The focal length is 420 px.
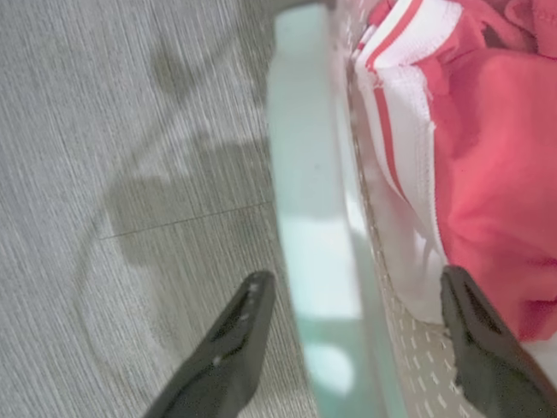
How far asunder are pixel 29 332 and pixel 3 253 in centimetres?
4.6

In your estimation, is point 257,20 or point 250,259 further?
point 250,259

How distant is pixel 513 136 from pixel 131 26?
0.185 meters

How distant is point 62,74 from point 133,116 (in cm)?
3.7

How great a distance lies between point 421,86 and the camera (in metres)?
0.144

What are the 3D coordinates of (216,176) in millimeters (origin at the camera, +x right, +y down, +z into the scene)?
(-31, -17, 232)

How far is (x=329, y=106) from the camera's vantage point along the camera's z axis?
6.8cm

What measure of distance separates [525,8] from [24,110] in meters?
0.235

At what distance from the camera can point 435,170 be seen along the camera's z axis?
0.146 metres

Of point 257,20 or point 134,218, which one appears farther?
point 134,218

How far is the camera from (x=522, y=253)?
161 millimetres

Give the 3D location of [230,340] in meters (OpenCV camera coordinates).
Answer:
(-0.009, 0.026, 0.084)

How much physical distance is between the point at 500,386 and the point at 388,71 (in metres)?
0.118

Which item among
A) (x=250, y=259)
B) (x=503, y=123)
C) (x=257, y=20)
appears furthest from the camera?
(x=250, y=259)

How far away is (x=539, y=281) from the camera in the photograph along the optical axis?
162mm

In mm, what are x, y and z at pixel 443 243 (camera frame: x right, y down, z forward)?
(64, 13, 155)

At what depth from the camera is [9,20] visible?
0.228m

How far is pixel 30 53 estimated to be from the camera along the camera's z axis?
23.0 centimetres

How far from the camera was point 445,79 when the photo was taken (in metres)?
0.156

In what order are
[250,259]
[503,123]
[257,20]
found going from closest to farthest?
[503,123] < [257,20] < [250,259]

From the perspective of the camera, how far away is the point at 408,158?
142 millimetres

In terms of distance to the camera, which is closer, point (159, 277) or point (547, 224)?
point (547, 224)

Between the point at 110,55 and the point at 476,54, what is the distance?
0.172m
